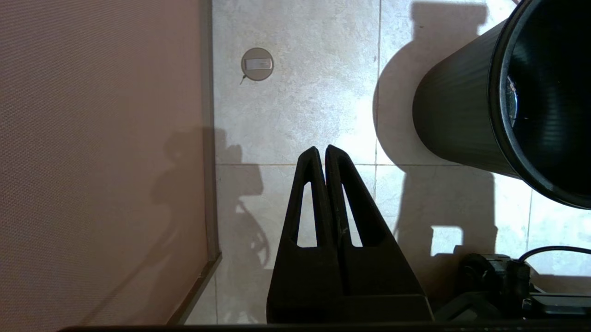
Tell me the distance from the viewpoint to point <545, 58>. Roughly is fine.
0.47 m

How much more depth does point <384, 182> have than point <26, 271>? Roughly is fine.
0.40 m

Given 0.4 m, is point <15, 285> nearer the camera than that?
yes

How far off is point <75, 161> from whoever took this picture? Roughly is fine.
0.23 m

